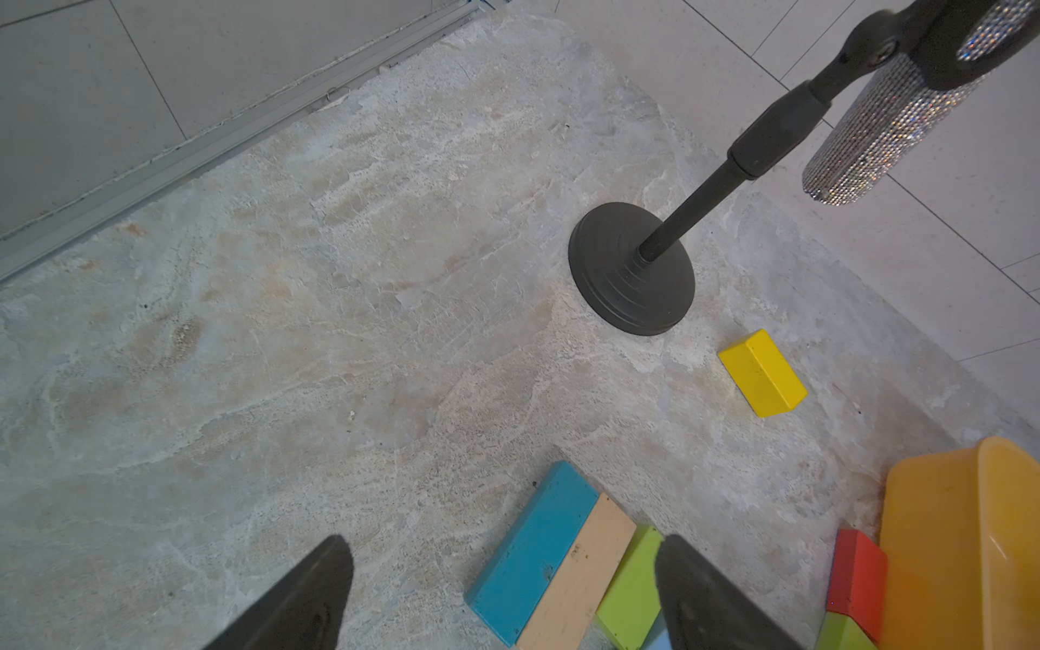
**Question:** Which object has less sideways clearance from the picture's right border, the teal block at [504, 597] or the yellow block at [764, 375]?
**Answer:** The yellow block.

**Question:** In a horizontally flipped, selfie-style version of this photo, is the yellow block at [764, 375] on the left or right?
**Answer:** Left.

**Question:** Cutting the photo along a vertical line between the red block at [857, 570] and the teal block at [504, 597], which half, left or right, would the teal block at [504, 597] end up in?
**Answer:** Left.

